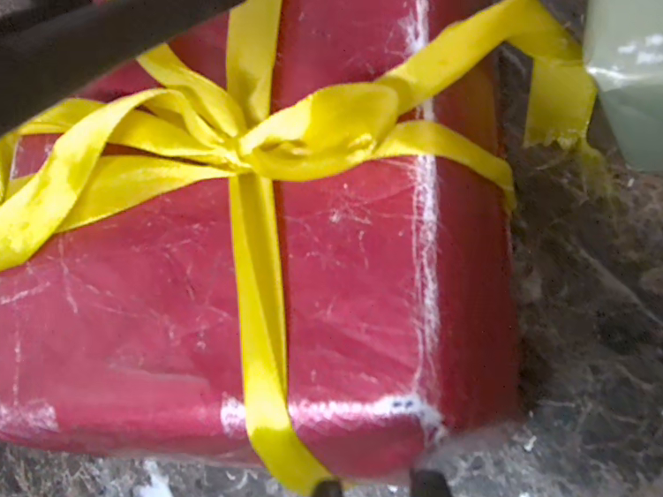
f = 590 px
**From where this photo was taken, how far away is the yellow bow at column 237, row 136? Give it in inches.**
Looks like 5.5 in.

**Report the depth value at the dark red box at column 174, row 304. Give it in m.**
Approximately 0.146 m.

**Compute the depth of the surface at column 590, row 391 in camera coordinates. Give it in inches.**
Its depth is about 6.7 in.

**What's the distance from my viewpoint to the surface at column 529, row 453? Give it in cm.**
I'd estimate 17.4 cm.

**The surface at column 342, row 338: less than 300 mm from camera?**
yes

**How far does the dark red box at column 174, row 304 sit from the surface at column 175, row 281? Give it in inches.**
Estimated: 0.2 in.

